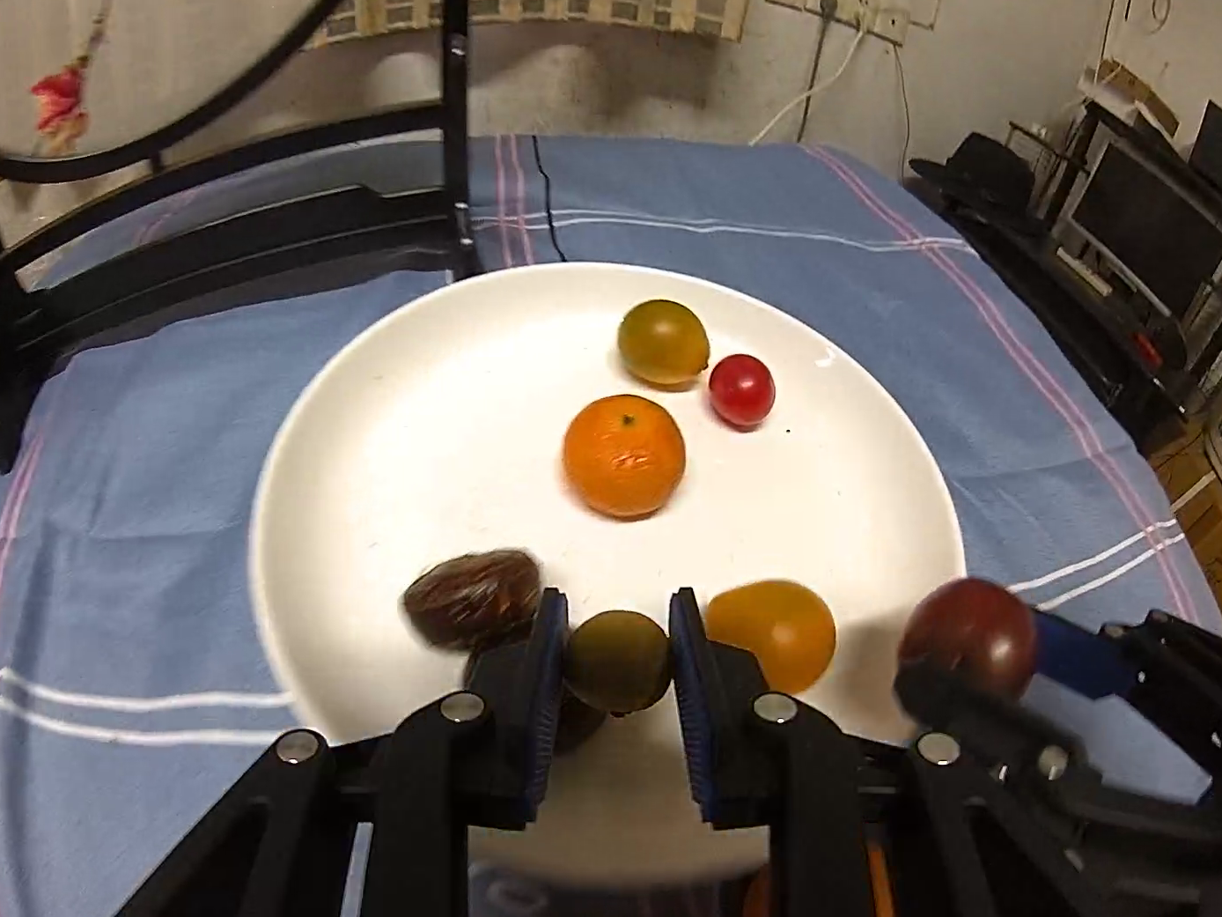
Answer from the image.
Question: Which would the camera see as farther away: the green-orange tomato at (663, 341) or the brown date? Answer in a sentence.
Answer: Out of the green-orange tomato at (663, 341) and the brown date, the one further from the camera is the green-orange tomato.

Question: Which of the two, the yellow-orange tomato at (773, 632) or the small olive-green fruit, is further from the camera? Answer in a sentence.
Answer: Ranking the yellow-orange tomato at (773, 632) and the small olive-green fruit by depth, the farther comes out as the yellow-orange tomato.

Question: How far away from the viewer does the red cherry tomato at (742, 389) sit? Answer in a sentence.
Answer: In camera coordinates, the red cherry tomato at (742, 389) has a depth of 22 centimeters.

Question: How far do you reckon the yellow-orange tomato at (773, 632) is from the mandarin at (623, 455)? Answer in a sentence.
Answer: The Euclidean distance from the yellow-orange tomato at (773, 632) to the mandarin measures 7 centimeters.

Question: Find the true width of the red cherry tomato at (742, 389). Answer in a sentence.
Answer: The true width of the red cherry tomato at (742, 389) is 3 centimeters.

